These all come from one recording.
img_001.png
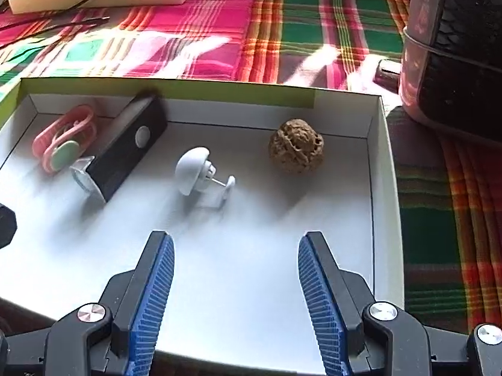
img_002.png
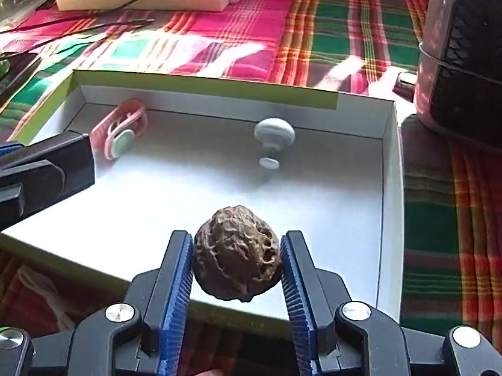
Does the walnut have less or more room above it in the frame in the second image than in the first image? more
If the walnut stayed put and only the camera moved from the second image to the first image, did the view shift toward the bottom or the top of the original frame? the bottom
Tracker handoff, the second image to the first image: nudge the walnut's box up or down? up
